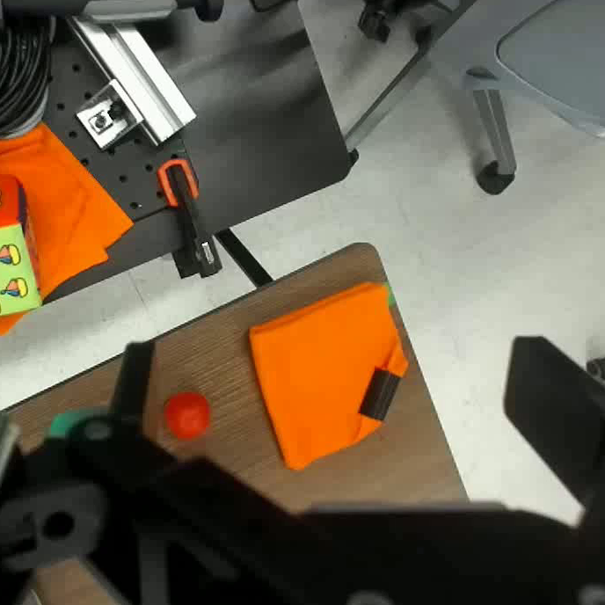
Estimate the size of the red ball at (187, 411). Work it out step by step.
True size ≈ 4.4 cm
Endpoints: (187, 392), (187, 440)
Size in the image = 440 − 392 = 48 px
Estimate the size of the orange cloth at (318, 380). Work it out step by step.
True size ≈ 15.3 cm
Endpoints: (263, 399), (403, 352)
Size in the image = √((403 − 263)² + (399 − 352)²) = 148 px
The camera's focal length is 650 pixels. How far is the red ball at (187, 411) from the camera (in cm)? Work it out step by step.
Distance from the camera = focal length × true size ÷ size in the image = 650 × 4.4 ÷ 48 = 59.6 cm
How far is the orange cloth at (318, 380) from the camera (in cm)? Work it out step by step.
Distance from the camera = focal length × true size ÷ size in the image = 650 × 15.3 ÷ 148 = 67.2 cm
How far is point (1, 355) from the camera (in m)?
1.236
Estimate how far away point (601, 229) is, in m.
1.611
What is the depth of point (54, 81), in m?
0.552
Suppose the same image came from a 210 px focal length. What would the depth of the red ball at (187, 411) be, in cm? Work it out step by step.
Distance from the camera = focal length × true size ÷ size in the image = 210 × 4.4 ÷ 48 = 19.3 cm
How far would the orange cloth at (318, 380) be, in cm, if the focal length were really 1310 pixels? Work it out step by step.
Distance from the camera = focal length × true size ÷ size in the image = 1310 × 15.3 ÷ 148 = 135.4 cm
